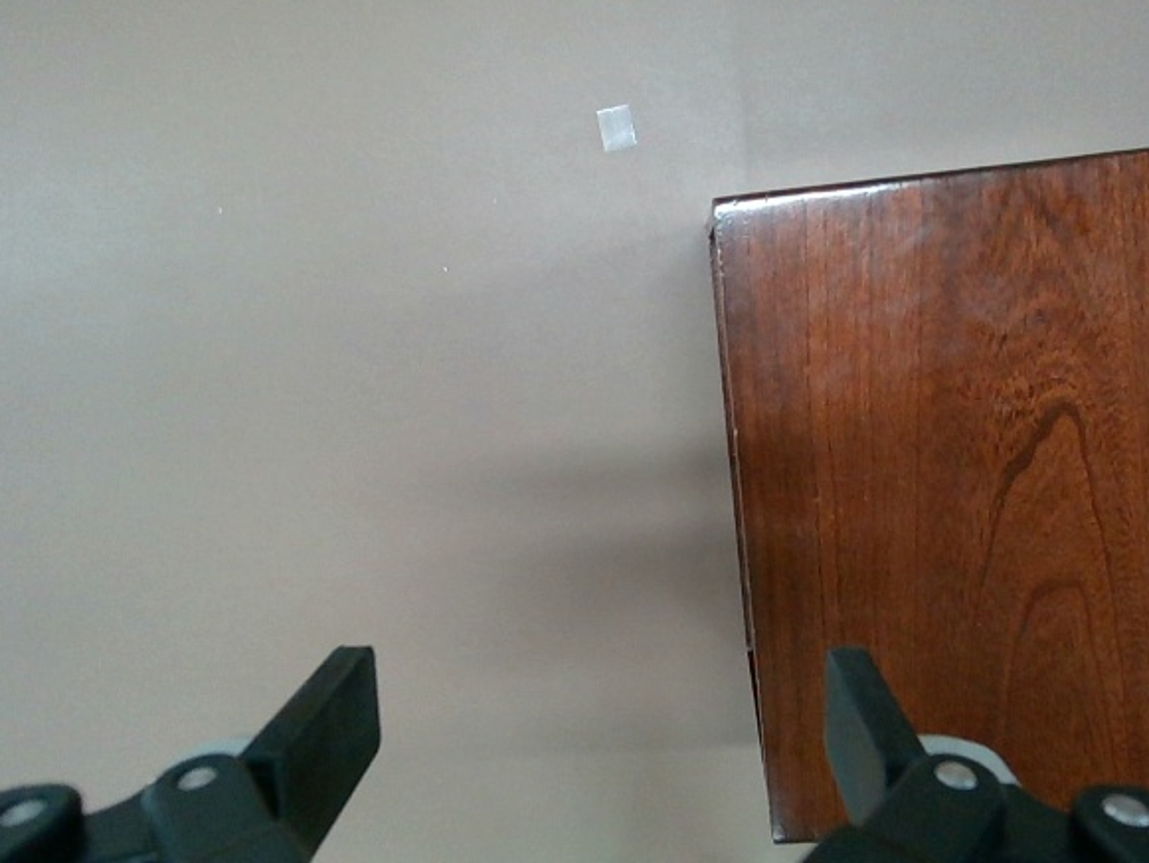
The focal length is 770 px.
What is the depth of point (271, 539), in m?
0.636
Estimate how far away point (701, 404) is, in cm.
59.0
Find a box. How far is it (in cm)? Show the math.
Position in the image: (999, 487)
Opposite edges: (981, 170), (1007, 756)
Span in pixels = sqrt((1007 - 981)^2 + (756 - 170)^2) = 587 px
True span: about 29.7 cm
Depth = focal length * true span / span in pixels = 770 * 29.7 / 587 = 39.0 cm
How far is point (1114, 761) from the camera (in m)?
0.393
